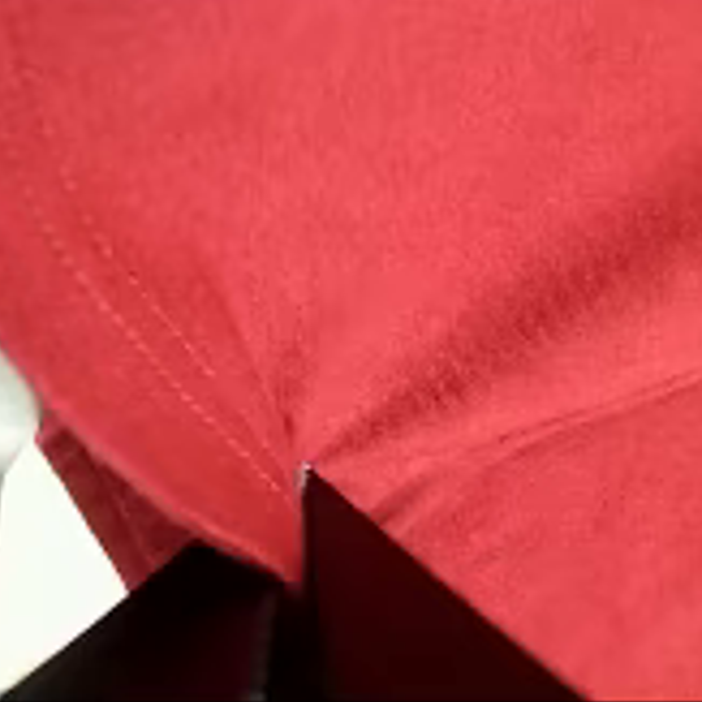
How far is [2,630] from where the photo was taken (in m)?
0.217

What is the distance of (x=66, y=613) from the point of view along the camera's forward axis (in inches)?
8.56

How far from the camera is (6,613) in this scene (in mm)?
215

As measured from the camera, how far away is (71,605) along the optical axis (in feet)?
0.709

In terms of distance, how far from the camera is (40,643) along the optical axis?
220 mm

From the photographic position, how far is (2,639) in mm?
218
